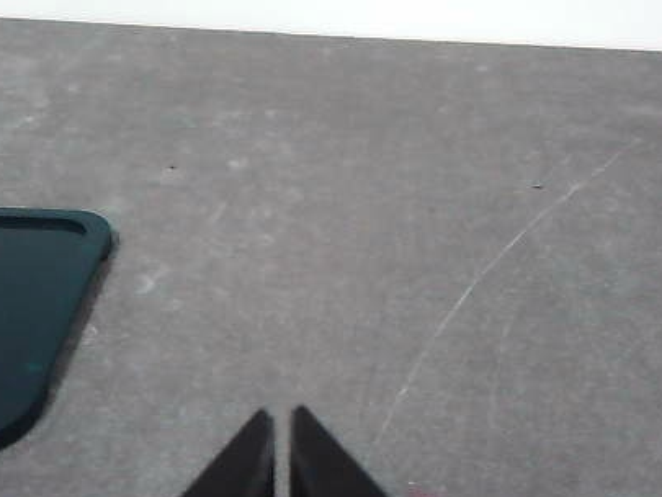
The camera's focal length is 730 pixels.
Looking at this photo, would you say the surface at (579, 488) is nearer to the camera than the surface at (46, 59)?
=> Yep.
How much more depth does the surface at (587, 138) have than the surface at (62, 473)? Roughly is fine.
=> The additional distance from the camera to the surface at (587, 138), beyond the surface at (62, 473), is 0.27 m.
Estimate how far from the lens the surface at (398, 116) is. Roughly is fine.
=> Relative to the camera, the surface at (398, 116) sits at a depth of 0.54 m.
I want to know how far the surface at (301, 59) is from the camera. Roughly is fine.
=> The estimated depth of the surface at (301, 59) from the camera is 0.63 m.
From the camera's point of view, is the surface at (316, 164) more than 0.85 m away?
=> Nope.
